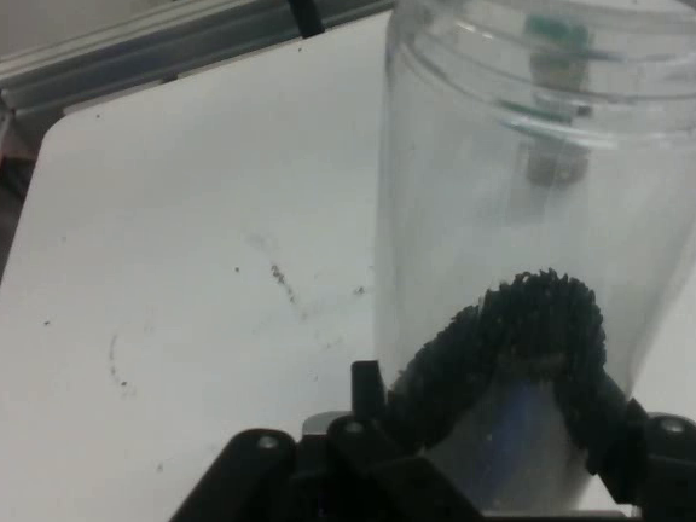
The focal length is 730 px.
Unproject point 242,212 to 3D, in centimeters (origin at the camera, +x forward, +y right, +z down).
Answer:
(52.1, -7.5, -3.5)

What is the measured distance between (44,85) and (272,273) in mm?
539

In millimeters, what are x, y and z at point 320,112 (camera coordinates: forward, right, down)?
(573, -21, -116)

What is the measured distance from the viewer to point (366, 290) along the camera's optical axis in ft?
1.447

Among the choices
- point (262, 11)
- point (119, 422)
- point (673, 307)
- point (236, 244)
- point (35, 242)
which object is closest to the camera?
point (673, 307)

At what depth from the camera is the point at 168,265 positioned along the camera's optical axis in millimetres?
505

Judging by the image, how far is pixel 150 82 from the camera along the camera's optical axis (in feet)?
2.881

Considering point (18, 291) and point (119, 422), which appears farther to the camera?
point (18, 291)

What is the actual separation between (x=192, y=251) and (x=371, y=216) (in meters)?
0.128

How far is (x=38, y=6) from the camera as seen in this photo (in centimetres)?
115.5

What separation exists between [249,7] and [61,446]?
22.07 inches

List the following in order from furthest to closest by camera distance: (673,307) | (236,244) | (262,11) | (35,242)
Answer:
(262,11) → (35,242) → (236,244) → (673,307)

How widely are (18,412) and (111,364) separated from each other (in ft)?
0.203

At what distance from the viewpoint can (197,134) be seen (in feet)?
1.971

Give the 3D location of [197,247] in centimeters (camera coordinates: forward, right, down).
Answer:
(51.0, -10.5, -1.0)

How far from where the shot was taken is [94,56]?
847mm

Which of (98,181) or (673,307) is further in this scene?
(98,181)

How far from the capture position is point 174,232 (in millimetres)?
527

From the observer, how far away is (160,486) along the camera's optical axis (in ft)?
1.285

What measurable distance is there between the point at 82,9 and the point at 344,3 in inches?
27.48

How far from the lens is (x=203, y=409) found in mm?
417

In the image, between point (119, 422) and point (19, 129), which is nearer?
point (119, 422)

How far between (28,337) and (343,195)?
0.763ft
